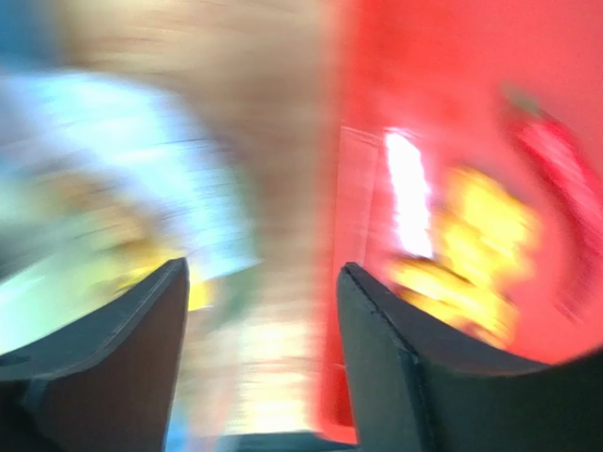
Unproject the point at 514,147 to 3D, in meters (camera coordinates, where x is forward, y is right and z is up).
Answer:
(0.369, 0.162, 0.060)

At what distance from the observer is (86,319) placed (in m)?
0.09

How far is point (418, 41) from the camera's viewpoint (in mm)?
361

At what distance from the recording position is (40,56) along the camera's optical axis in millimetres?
335

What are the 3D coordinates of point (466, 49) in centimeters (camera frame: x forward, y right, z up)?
(35.9, 12.4, 13.4)

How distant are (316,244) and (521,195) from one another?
0.539 ft

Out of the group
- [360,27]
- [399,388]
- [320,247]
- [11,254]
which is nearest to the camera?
[399,388]

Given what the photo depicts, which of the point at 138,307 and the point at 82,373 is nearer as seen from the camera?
the point at 82,373

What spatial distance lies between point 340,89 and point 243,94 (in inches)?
3.13

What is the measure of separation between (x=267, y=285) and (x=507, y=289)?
0.20m

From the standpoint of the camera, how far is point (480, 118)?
36.8cm

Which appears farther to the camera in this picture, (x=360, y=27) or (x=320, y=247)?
(x=320, y=247)

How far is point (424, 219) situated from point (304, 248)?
0.332ft

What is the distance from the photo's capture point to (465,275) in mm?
385

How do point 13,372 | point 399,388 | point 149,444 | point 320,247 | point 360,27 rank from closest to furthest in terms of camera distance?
point 13,372 → point 399,388 → point 149,444 → point 360,27 → point 320,247

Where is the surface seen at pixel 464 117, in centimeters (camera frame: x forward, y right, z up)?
(36.9, 12.5, 8.4)

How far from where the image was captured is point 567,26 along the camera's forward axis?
35.0 cm

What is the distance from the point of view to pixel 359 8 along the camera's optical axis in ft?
1.18

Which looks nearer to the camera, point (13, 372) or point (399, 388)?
point (13, 372)

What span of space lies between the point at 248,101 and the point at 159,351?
30.4 cm

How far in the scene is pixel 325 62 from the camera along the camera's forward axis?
1.224 ft

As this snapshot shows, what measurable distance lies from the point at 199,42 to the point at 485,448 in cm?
38.3

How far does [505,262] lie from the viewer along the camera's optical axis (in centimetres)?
38.3
